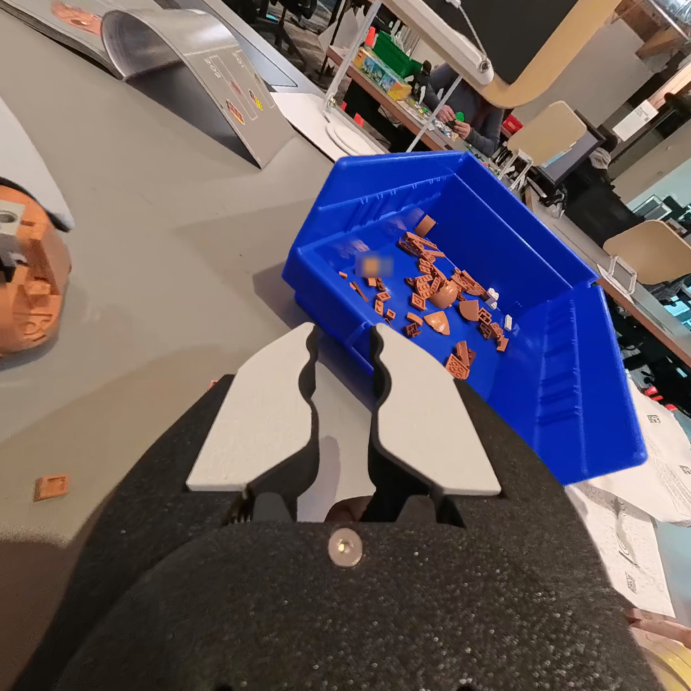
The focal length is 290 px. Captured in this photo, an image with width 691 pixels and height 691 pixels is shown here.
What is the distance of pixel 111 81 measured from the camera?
9.81 inches

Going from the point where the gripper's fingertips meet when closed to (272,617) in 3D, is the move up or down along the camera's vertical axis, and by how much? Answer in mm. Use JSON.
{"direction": "down", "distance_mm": 48}

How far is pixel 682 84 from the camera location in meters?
4.136

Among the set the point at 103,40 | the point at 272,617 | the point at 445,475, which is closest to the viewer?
the point at 272,617

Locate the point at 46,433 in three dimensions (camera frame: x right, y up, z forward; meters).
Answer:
(-0.121, -0.036, 0.118)

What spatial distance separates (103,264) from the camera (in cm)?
16.5

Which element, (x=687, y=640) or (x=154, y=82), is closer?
(x=687, y=640)

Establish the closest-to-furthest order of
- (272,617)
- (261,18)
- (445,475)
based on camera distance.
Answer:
(272,617), (445,475), (261,18)

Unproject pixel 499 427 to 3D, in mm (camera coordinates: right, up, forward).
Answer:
(42, -22, 78)

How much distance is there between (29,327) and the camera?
4.52 inches

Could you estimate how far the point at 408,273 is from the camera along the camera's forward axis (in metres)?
0.326

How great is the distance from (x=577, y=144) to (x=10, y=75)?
2.364 m

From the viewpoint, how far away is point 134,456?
127 millimetres

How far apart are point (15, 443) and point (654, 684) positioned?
0.185 m

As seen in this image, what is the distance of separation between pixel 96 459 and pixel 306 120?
0.464m

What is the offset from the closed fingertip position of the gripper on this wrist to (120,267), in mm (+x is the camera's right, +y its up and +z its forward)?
(-130, 36, 24)

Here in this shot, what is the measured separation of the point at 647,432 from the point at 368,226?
1.333ft

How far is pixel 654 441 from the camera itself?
33.4 cm

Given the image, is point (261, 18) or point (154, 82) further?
point (261, 18)

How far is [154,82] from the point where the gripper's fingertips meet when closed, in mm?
335

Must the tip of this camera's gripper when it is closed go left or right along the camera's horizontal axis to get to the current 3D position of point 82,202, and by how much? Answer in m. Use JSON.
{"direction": "left", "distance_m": 0.161}

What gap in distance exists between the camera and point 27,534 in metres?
0.102

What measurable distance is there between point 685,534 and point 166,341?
1.823 feet

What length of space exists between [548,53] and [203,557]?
0.549 m

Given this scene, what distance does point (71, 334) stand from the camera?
13.9 centimetres

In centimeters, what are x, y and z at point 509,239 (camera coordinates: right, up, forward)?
(20.0, 12.9, 35.4)
